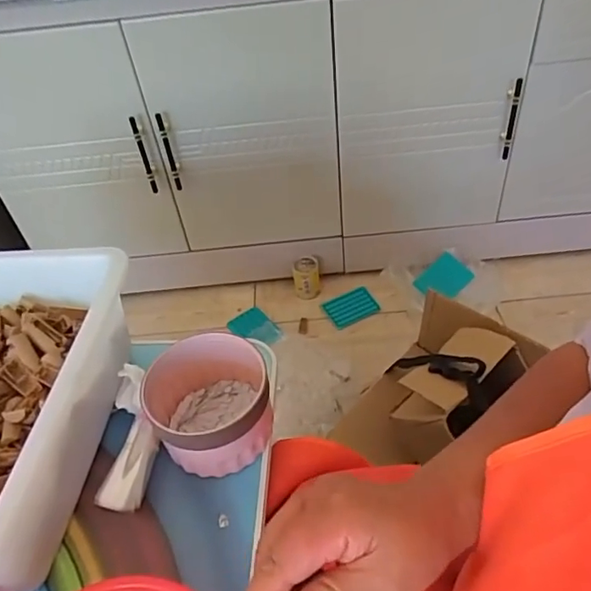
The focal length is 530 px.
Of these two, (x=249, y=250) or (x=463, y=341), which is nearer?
(x=463, y=341)

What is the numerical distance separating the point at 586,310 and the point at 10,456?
3.786ft

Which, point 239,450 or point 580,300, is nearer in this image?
point 239,450

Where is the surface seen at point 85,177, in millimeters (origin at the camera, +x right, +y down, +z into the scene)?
(-442, -251, 1118)

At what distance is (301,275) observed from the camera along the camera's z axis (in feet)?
4.203

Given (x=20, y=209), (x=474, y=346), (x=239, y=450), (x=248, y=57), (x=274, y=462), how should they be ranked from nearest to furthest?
1. (x=239, y=450)
2. (x=274, y=462)
3. (x=474, y=346)
4. (x=248, y=57)
5. (x=20, y=209)

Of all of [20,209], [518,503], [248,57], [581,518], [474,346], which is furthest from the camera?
[20,209]

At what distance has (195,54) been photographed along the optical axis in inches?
37.72

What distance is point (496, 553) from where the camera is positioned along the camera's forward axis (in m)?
0.286

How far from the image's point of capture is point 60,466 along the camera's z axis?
46.5cm

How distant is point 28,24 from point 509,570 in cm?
103.8

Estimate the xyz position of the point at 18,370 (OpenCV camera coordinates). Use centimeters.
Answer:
(-26.5, 7.1, 51.6)

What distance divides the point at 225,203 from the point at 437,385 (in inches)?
26.36

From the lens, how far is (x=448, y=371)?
2.640 feet

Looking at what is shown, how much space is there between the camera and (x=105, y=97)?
3.297 ft

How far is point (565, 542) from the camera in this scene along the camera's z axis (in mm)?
249

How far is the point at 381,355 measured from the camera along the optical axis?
45.04 inches

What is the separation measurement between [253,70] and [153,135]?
24.1cm

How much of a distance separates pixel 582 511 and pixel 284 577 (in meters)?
0.147

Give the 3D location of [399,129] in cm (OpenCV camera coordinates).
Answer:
(21.5, -34.3, 106.7)

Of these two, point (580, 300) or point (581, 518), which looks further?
point (580, 300)

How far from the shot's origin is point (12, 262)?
1.848 ft

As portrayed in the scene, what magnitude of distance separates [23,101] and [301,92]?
531mm
